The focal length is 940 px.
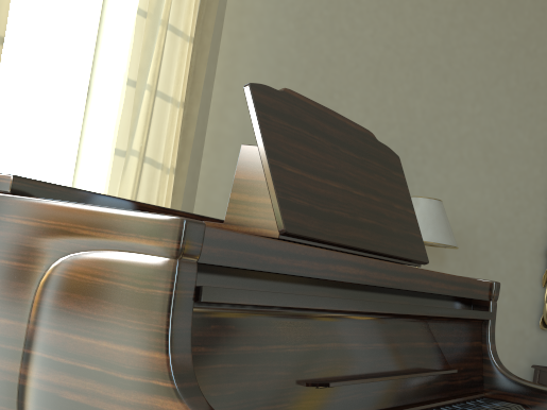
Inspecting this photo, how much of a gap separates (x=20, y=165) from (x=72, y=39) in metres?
0.63

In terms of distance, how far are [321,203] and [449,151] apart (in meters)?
3.54

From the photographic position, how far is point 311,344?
1518mm

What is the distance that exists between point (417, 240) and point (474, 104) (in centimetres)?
319

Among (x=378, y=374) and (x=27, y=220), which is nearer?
(x=27, y=220)

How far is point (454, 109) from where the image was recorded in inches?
201

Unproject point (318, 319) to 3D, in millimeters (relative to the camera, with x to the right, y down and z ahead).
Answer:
(74, 188, 1545)

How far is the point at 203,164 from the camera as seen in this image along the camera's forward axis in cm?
471

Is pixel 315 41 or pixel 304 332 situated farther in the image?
pixel 315 41

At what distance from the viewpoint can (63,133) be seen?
4.28 m

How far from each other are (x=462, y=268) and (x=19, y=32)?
8.51 ft

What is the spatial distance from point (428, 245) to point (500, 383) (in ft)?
8.26

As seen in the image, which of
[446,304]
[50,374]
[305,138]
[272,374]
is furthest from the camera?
[446,304]

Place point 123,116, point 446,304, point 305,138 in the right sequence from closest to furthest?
point 305,138 → point 446,304 → point 123,116

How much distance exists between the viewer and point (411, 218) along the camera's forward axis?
2.12 metres

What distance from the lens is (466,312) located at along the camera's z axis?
219 centimetres

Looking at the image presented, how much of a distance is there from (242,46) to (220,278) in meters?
3.56

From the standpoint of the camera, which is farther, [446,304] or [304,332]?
[446,304]

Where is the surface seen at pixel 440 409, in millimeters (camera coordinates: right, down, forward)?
(359, 440, 2007)

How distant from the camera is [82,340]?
1.19m

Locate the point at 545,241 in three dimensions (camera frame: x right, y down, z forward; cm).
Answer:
(154, 21, 526)

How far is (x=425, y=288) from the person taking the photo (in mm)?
1957

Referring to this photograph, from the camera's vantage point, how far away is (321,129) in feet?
5.90
